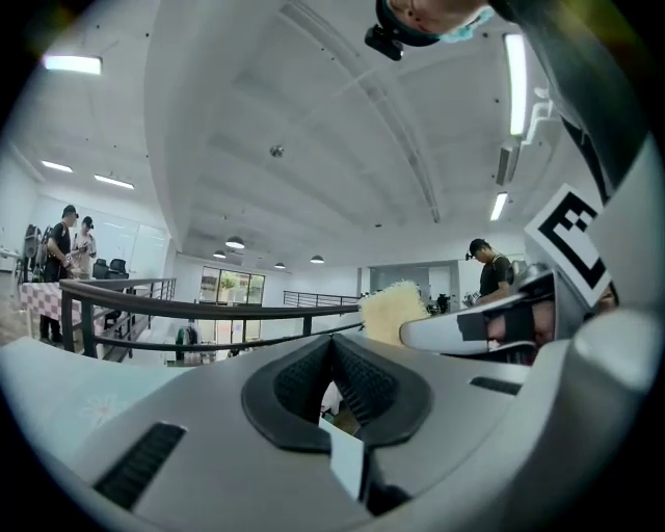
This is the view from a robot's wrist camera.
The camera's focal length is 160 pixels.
[request] Give me the range from the camera to the spot at (283, 349). In feet, please. Reply in plain English.
[reply] I'd estimate 0.3 feet.
[request] In this picture, how far from the camera is the spot at (204, 139) in feet? Reply in plain English.
[reply] Close to 6.2 feet.
[request] Pick the nearer of the spot at (347, 227) and the spot at (426, 223). Reply in plain English.
[reply] That's the spot at (426, 223).
